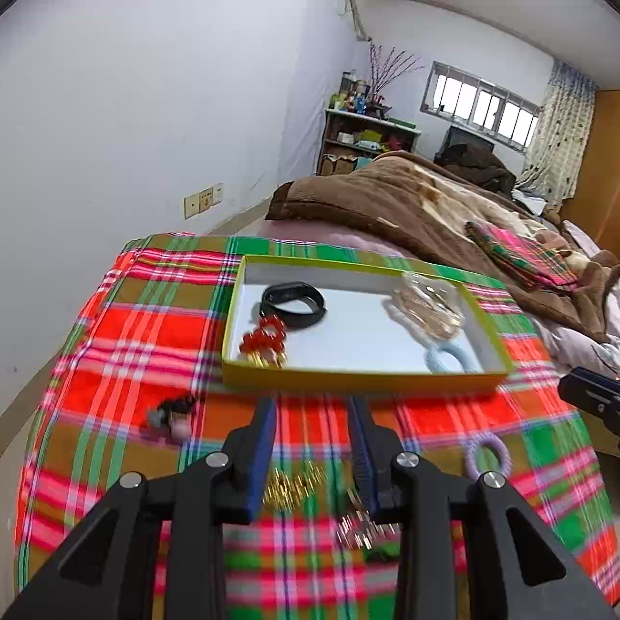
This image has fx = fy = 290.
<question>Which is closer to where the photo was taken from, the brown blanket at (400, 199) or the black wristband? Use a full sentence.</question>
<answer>The nearer to the camera, of the brown blanket at (400, 199) and the black wristband, is the black wristband.</answer>
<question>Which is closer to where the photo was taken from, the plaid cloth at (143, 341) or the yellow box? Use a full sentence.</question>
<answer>The nearer to the camera, of the plaid cloth at (143, 341) and the yellow box, is the plaid cloth.</answer>
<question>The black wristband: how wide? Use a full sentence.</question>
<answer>Edge to edge, the black wristband spans 2.7 inches.</answer>
